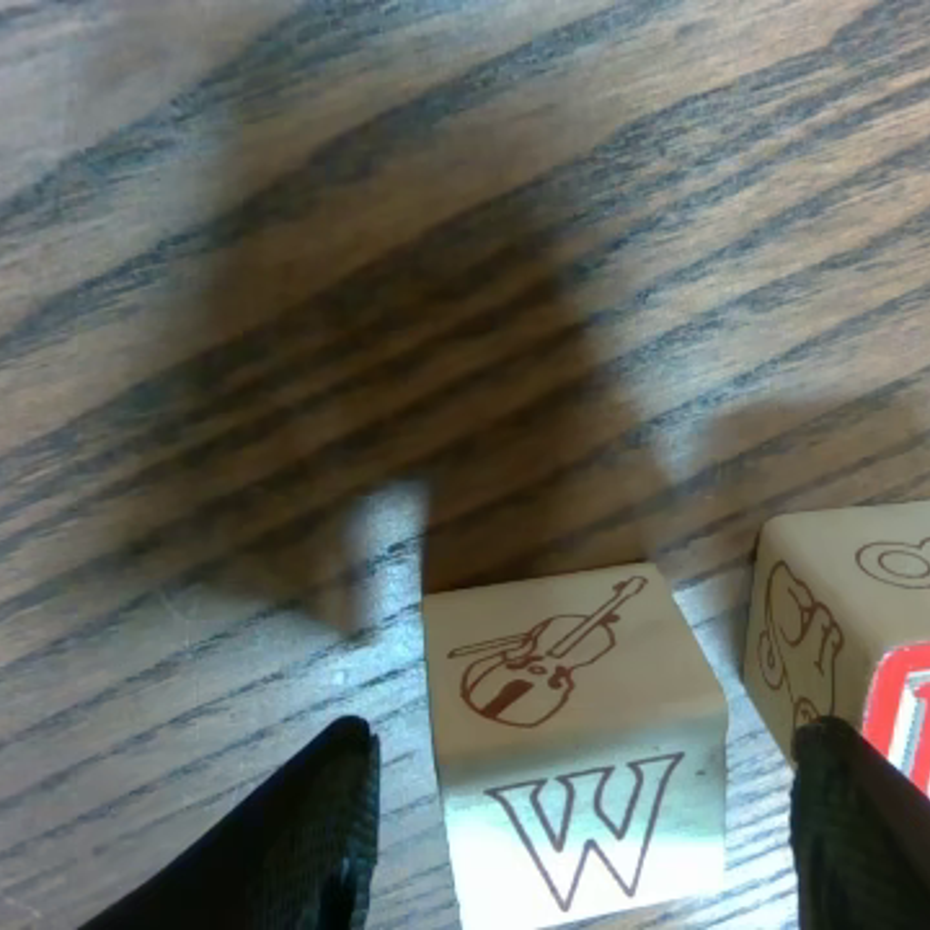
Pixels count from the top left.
Is the pale block seen at (926,636) less than 1.7 centimeters away from the gripper tips or not? (yes/no)
No
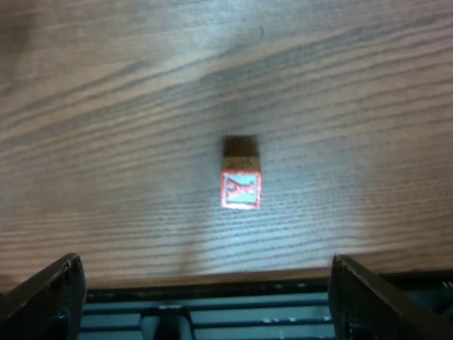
Is the block seen at (242,174) less than 6.7 centimeters away from the gripper tips or not? (yes/no)
No
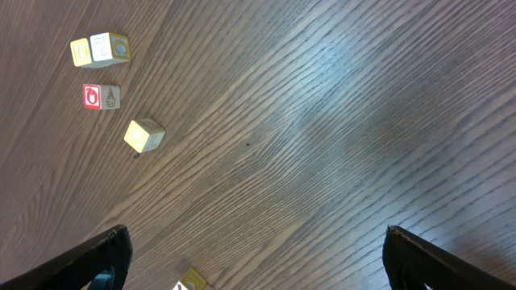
Is the pale block seen at (110,43) less than 19 centimeters away from the gripper tips or not? (yes/no)
No
